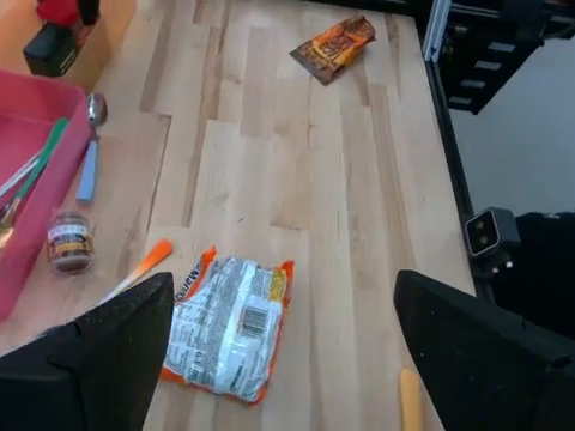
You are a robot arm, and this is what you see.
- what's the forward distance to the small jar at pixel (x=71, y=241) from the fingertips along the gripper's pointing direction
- 23 centimetres
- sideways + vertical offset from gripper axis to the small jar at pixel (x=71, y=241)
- 18 centimetres to the left and 9 centimetres down
